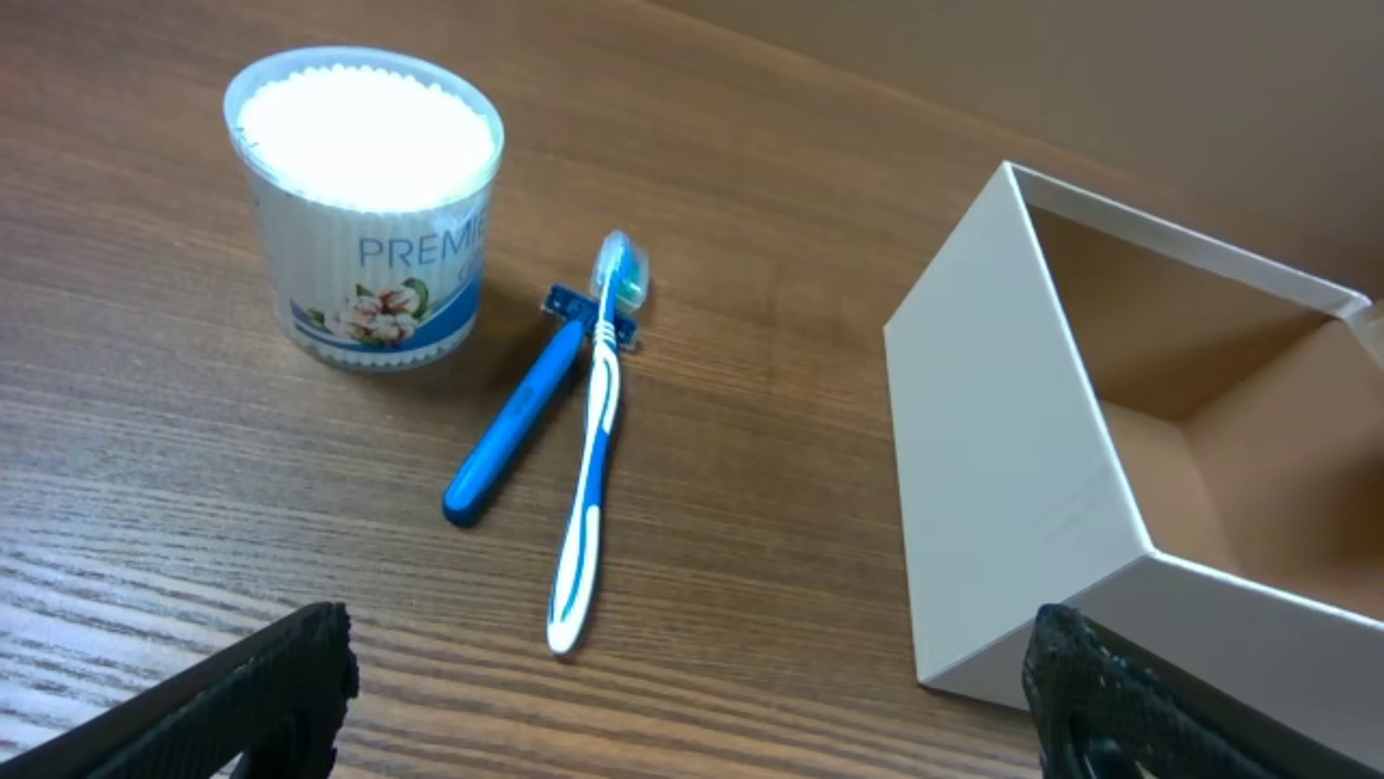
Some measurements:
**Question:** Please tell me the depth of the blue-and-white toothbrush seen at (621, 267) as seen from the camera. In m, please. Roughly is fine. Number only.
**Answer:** 0.31

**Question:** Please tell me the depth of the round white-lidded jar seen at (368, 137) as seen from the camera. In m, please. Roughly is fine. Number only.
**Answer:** 0.22

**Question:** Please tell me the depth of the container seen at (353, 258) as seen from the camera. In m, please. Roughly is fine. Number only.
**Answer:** 0.21

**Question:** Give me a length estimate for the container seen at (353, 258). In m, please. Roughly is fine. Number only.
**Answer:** 0.11

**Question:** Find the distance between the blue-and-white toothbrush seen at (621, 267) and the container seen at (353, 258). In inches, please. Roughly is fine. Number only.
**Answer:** 5

